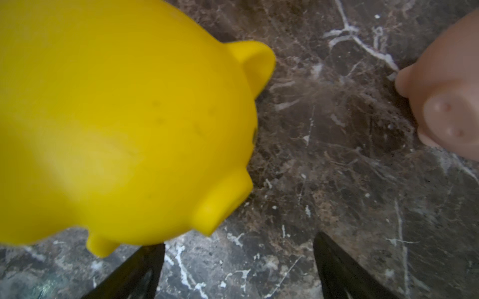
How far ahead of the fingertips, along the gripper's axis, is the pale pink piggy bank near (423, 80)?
6.8 centimeters more.
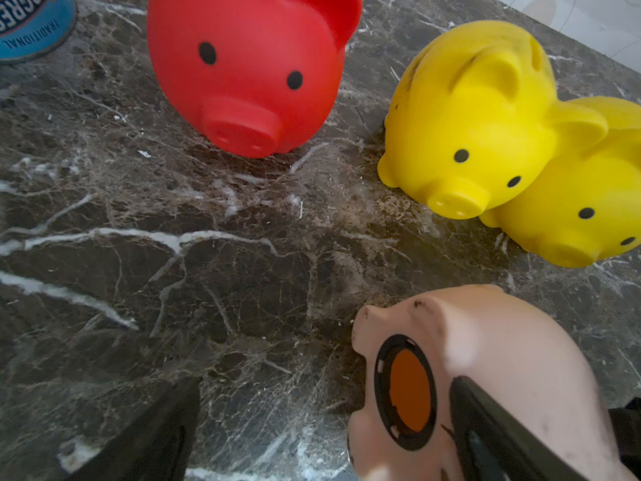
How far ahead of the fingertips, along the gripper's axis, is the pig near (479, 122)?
8.9 centimeters more.
